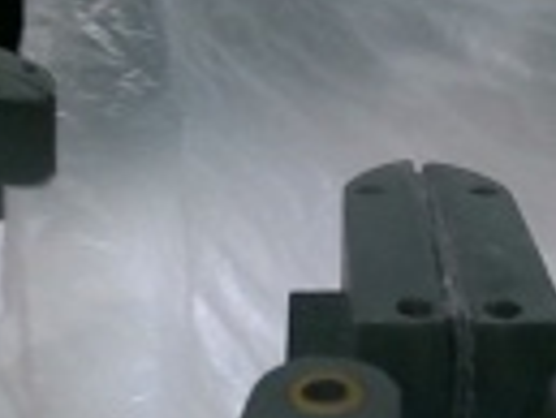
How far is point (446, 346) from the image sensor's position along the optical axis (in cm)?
8.1

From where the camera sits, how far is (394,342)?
0.081m

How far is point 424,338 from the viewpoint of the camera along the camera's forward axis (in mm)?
80

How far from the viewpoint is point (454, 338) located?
0.080 meters

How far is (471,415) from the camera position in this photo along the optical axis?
0.079 m

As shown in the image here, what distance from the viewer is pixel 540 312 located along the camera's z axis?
79 millimetres

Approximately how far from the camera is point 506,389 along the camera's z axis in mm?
78

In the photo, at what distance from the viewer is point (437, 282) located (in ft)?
0.285

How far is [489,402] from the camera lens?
7.8cm
